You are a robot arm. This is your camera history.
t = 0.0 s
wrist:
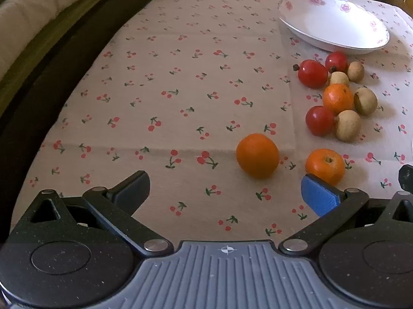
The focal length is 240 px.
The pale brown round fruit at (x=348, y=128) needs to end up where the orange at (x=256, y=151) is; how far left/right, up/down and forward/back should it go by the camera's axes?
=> left by 89 millimeters / down by 17 millimeters / back by 21 millimeters
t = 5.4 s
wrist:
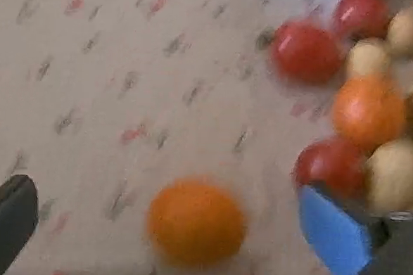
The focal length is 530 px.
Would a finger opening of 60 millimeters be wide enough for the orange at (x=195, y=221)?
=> yes
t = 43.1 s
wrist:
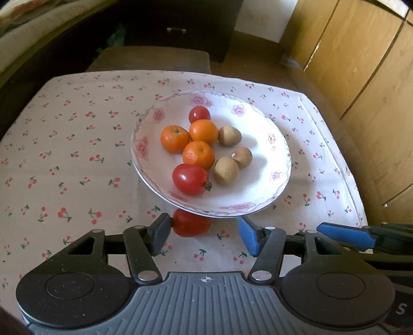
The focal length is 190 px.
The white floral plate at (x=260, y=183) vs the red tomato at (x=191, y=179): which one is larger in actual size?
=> the white floral plate
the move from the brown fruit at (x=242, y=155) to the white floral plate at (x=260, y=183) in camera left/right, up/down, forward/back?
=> right by 22 millimeters / down by 31 millimeters / forward by 4 millimeters
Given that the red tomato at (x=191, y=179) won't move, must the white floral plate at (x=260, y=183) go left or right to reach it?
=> left
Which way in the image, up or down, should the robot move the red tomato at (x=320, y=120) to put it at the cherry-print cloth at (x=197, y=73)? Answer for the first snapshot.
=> up
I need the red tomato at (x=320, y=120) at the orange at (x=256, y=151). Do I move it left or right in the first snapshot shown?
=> left
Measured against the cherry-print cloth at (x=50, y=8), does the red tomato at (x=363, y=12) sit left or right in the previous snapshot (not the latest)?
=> right
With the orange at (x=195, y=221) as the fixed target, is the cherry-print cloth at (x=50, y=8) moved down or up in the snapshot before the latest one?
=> down
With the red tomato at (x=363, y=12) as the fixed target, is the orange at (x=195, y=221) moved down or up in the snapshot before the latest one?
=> up
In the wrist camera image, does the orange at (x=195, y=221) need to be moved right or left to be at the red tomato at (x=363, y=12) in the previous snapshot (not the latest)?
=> right
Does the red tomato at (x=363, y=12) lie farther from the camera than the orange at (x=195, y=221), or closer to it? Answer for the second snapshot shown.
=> farther
